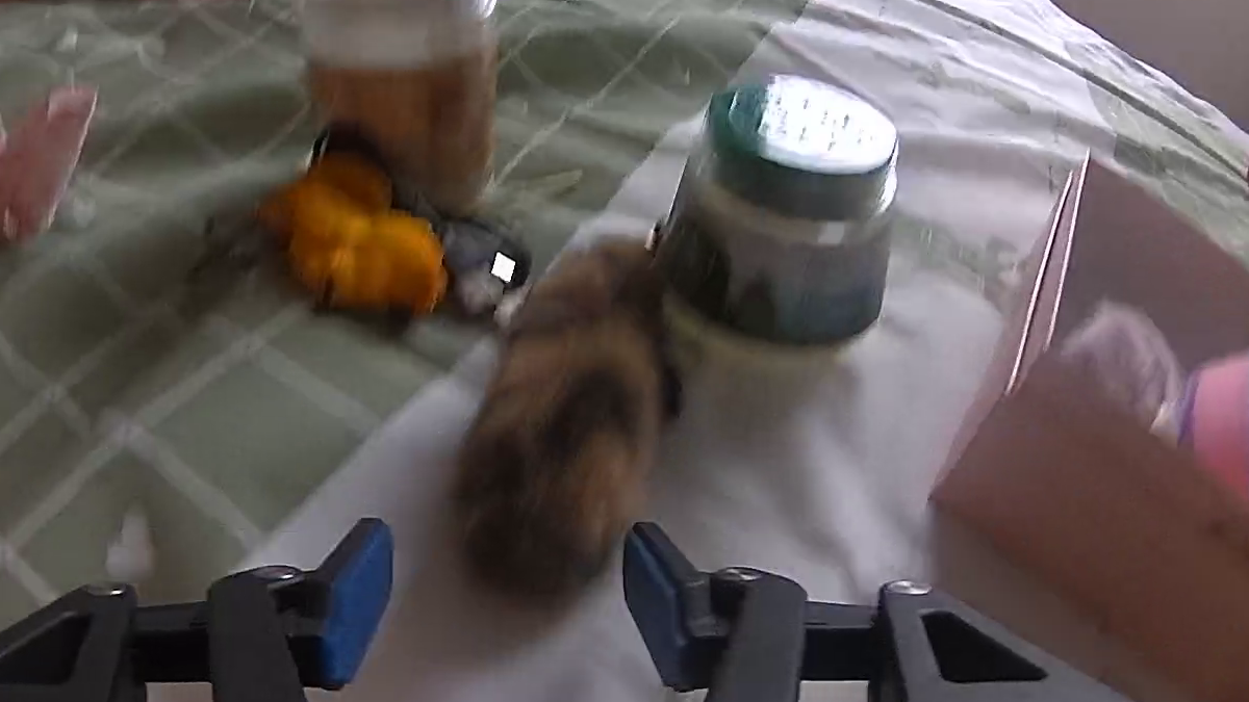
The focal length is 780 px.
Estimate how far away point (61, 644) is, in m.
0.076
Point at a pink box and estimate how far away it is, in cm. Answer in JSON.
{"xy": [1120, 464], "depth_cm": 16.5}
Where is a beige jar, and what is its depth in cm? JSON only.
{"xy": [407, 69], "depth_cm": 25.3}
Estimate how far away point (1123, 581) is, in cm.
17.5
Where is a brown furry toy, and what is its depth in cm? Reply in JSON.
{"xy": [558, 422], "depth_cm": 18.3}
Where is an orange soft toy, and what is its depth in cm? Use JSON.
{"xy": [360, 245], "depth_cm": 24.7}
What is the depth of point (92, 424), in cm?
20.0
